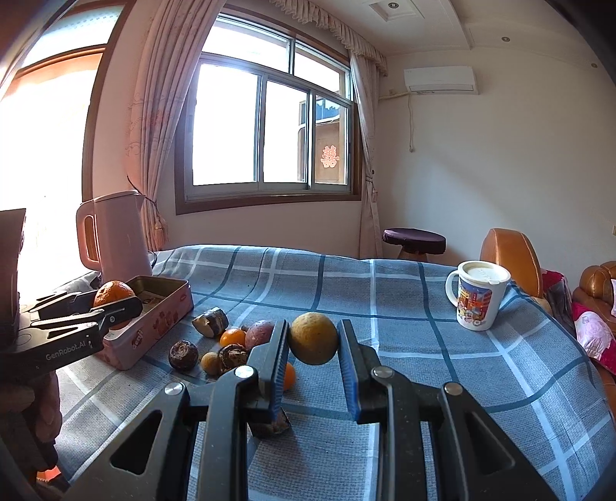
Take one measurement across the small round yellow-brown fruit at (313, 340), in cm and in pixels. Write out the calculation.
Real span ≈ 2.6 cm
Endpoints: (309, 364), (318, 312)
Span in the image = √((318 - 309)² + (364 - 312)²) = 53 px
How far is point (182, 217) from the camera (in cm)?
117.3
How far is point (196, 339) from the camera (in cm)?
30.6
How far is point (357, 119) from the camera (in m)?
2.111
